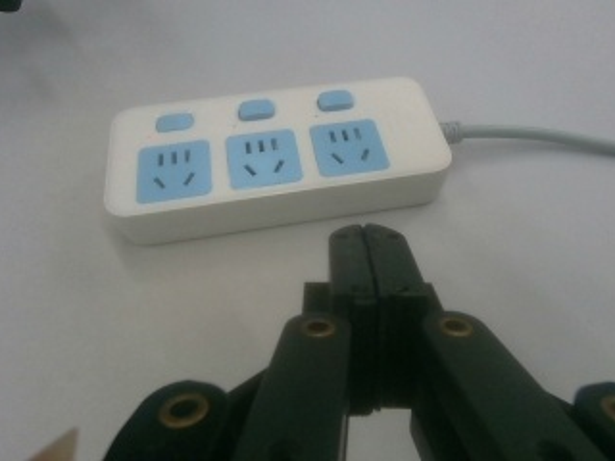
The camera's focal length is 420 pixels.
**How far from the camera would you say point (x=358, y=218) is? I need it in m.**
0.219 meters

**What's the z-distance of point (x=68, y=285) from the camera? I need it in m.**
0.202 meters

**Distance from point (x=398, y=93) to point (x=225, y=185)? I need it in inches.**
4.2 inches

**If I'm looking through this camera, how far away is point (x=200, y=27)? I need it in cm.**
30.3 centimeters

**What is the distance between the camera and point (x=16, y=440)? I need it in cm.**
16.9 centimeters

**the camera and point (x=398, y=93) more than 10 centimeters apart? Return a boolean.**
true

